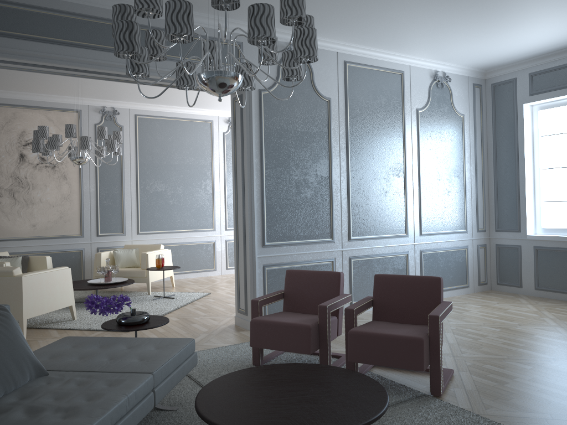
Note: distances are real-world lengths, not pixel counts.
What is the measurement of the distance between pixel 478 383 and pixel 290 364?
3.93 ft

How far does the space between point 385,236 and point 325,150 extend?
1.17m

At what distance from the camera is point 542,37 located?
16.1ft

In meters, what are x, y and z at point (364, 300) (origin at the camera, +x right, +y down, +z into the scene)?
(0.53, 0.64, 3.26)

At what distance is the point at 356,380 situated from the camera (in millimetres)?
2408

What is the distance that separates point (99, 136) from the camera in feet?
18.0

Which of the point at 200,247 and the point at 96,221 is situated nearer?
the point at 96,221

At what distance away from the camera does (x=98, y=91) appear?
6.70m

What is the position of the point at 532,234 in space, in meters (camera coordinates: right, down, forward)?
(2.94, 0.37, 5.79)

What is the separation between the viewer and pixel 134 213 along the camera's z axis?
747 cm

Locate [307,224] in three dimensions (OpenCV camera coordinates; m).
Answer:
(0.23, 0.20, 4.72)

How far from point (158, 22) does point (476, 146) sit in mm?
4055

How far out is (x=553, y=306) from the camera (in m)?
5.11

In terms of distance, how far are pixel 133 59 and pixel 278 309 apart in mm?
2778

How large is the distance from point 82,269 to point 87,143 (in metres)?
2.43

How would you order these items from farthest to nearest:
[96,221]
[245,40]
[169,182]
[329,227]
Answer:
[169,182]
[96,221]
[329,227]
[245,40]

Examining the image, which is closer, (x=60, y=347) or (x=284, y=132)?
(x=60, y=347)

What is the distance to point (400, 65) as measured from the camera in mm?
5424

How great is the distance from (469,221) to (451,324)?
6.23 ft

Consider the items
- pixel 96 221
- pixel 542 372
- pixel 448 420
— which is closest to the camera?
pixel 448 420

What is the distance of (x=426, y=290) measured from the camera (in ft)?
10.4

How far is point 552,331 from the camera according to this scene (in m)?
4.15

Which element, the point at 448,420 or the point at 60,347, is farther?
the point at 60,347
